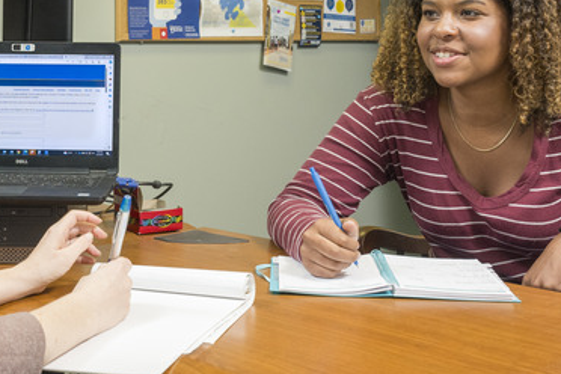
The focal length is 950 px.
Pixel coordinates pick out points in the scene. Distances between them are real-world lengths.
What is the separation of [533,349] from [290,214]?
1.91ft

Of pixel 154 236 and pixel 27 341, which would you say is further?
pixel 154 236

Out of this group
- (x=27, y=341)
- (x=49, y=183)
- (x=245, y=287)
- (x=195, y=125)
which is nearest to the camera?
(x=27, y=341)

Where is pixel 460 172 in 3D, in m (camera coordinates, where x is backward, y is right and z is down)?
(-1.76, 0.32, -0.03)

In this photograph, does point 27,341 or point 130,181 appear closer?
point 27,341

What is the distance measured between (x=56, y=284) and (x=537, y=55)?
92cm

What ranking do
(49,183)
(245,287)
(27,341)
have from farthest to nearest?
(49,183) > (245,287) > (27,341)

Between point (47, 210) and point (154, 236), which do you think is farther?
point (154, 236)

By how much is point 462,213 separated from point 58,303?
871mm

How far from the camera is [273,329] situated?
1185 mm

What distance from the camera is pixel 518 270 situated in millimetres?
1700

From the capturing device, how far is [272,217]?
170cm

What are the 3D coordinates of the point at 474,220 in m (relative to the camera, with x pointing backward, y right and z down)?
(-1.71, 0.33, 0.06)

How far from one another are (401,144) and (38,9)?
33.9 inches

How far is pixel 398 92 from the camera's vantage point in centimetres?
184

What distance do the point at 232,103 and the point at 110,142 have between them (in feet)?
3.66

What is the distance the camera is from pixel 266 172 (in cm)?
304

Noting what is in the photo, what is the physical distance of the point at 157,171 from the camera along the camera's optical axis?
2.69m

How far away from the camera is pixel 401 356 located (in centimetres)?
108

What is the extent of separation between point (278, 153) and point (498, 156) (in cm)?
139

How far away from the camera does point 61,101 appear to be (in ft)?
5.81

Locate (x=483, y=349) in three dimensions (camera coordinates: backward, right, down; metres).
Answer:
(-1.12, 0.23, 0.18)

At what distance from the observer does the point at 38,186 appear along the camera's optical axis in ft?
5.19
